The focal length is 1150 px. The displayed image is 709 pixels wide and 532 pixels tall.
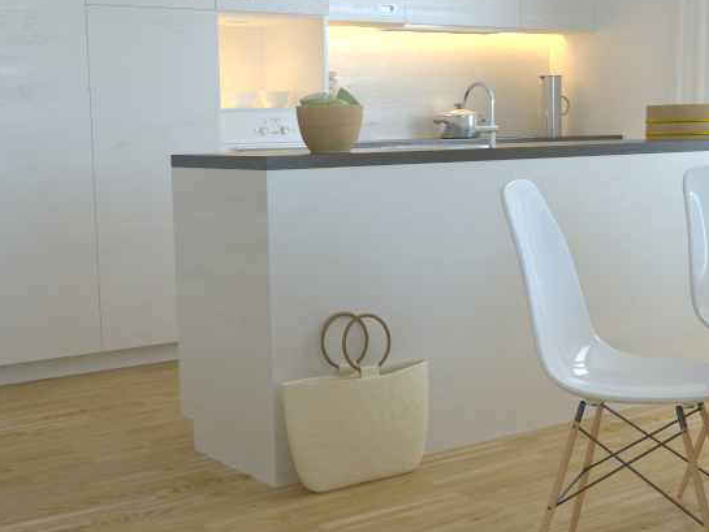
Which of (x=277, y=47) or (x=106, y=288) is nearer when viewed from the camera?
(x=106, y=288)

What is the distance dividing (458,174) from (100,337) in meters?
1.99

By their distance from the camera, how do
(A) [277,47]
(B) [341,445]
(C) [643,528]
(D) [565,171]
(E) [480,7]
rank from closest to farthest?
1. (C) [643,528]
2. (B) [341,445]
3. (D) [565,171]
4. (A) [277,47]
5. (E) [480,7]

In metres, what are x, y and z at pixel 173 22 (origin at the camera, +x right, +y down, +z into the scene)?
(-0.78, -1.05, 4.95)

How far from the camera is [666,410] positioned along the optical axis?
4.11 m

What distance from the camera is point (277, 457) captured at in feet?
10.8

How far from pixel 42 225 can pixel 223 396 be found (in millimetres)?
1562

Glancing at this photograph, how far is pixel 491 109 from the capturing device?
3727mm

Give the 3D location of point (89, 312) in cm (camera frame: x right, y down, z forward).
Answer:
(-112, 20, 484)

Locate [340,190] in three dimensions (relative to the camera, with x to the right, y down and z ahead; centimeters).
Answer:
(-4, -22, 334)

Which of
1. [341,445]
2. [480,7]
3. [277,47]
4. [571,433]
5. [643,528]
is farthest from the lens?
[480,7]

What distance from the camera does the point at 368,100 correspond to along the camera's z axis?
20.6ft

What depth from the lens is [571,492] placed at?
322 centimetres

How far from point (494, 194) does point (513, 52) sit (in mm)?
3369

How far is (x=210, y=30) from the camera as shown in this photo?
16.6 feet

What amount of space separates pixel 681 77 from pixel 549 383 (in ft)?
9.39

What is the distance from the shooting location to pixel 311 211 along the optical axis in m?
3.29

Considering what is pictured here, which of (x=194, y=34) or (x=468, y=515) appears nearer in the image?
(x=468, y=515)

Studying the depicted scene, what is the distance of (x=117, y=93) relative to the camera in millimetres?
4829

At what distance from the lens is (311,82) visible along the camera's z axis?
5.54 metres

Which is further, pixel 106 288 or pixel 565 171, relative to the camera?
pixel 106 288

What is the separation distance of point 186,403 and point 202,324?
31 cm

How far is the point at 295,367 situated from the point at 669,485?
111 centimetres
